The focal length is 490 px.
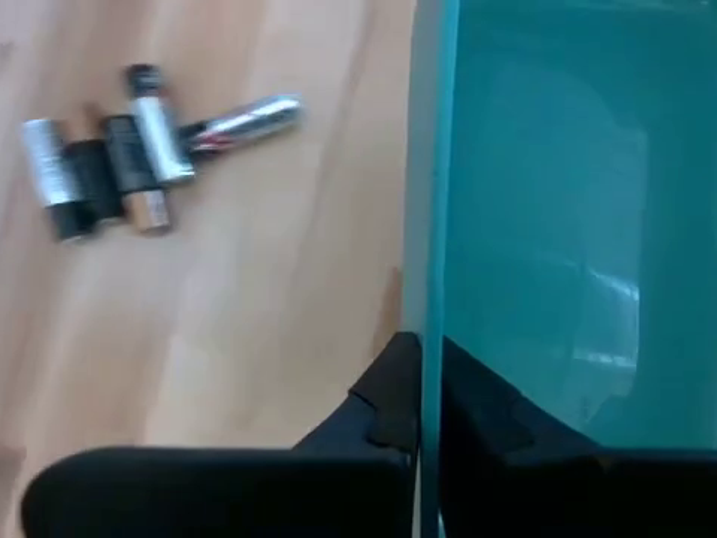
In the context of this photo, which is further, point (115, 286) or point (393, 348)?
point (115, 286)

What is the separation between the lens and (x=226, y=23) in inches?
8.50

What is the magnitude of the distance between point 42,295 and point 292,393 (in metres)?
0.113

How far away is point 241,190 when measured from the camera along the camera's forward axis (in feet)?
0.712

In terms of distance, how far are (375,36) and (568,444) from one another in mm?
211

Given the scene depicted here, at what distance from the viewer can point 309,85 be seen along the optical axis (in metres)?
0.221

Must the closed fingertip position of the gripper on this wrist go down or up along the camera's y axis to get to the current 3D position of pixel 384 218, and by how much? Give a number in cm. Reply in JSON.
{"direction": "up", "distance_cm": 4.3}

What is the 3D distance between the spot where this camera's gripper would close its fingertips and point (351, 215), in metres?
0.124

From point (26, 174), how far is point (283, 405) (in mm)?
146

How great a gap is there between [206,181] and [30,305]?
0.089m

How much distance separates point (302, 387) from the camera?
22.1cm

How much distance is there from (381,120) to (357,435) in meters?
0.187

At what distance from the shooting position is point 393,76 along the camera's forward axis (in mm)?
226

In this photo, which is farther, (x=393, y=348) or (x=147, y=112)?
(x=147, y=112)

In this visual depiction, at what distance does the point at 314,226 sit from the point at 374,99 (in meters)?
0.065

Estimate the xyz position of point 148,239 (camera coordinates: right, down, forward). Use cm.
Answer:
(-9.0, -1.3, 21.2)

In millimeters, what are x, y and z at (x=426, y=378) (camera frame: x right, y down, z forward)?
(11, 18, 78)

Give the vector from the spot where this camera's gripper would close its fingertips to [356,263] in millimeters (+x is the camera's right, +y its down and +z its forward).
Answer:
(-15, -23, 115)

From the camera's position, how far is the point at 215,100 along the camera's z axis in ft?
0.707

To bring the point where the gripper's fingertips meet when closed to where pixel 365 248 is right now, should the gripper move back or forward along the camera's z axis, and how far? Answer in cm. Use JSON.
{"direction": "forward", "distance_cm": 11.5}

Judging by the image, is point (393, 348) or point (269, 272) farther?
point (269, 272)

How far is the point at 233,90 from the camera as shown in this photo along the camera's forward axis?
0.216 m

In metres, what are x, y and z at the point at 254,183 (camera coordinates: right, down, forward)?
(-0.046, -0.038, 0.218)

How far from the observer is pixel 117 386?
21.0 centimetres

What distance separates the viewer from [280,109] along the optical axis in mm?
207
